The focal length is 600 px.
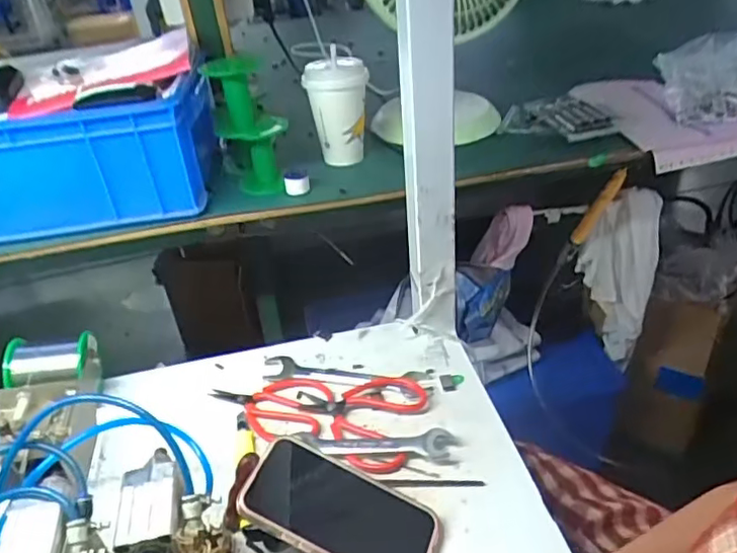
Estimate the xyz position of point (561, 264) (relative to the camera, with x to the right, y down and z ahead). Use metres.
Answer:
(0.330, -0.020, 1.031)

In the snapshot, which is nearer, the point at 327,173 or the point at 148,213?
the point at 148,213

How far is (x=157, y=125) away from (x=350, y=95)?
23.4 centimetres

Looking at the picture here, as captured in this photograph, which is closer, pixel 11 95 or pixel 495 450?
pixel 495 450

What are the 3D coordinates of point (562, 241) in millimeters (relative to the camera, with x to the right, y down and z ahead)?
(324, -58, 1008)

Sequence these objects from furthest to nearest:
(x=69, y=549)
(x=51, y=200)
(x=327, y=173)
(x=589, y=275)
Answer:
(x=589, y=275), (x=327, y=173), (x=51, y=200), (x=69, y=549)

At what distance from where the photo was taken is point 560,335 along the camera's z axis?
45.34 inches

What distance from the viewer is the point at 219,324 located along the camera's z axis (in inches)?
68.63

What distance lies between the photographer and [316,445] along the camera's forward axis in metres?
0.550

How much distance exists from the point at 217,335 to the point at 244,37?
838 mm

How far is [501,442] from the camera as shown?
0.556 meters

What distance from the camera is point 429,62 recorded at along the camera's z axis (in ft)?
1.804

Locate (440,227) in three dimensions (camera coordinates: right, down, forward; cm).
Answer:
(7.3, -4.9, 60.5)

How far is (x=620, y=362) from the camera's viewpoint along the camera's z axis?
1.118 m

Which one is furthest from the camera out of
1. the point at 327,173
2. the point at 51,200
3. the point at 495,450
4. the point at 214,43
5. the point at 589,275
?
the point at 589,275

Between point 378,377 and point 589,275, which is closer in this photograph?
point 378,377

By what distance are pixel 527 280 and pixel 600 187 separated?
0.203 meters

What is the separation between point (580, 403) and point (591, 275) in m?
0.235

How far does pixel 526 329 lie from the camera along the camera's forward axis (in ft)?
3.620

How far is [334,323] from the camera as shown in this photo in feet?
4.331

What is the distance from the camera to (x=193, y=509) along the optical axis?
1.330ft

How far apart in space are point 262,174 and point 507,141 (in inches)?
12.90

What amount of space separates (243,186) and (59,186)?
19.1cm
